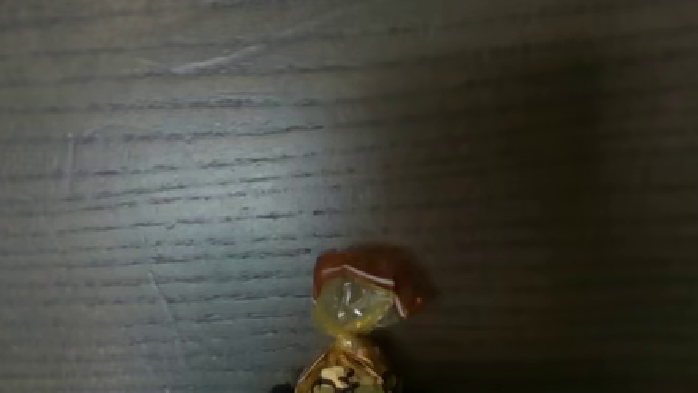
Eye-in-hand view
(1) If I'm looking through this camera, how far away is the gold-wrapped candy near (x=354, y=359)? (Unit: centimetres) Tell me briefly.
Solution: From the lens, the gold-wrapped candy near (x=354, y=359) is about 8.6 centimetres away.
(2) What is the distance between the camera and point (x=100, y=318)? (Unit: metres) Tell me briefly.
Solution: The z-distance from the camera to point (x=100, y=318) is 0.099 metres.
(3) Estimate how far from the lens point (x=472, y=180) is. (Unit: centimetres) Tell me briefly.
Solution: The distance between the lens and point (x=472, y=180) is 9.3 centimetres.
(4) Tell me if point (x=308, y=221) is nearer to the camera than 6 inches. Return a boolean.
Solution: true
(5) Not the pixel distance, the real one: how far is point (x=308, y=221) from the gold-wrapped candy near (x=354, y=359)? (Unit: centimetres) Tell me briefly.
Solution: A straight line from point (x=308, y=221) to the gold-wrapped candy near (x=354, y=359) would be 2.6 centimetres long.
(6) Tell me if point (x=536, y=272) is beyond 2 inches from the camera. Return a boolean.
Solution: true
